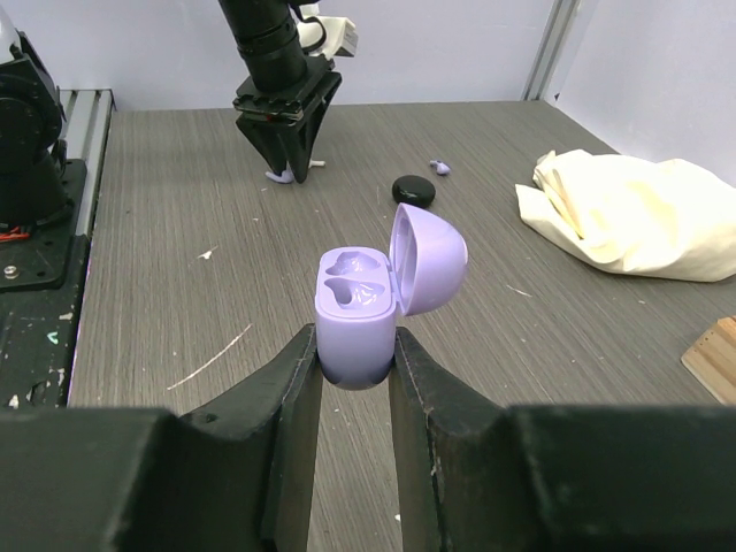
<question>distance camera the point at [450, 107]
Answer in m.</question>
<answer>About 0.733 meters.</answer>
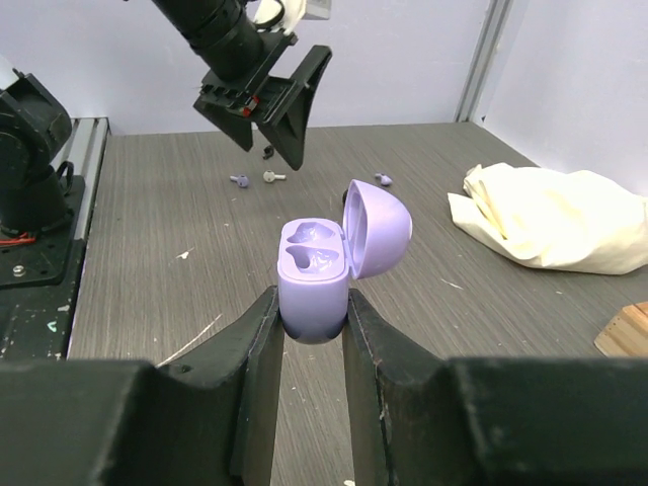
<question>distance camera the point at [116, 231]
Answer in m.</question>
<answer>About 0.449 meters.</answer>
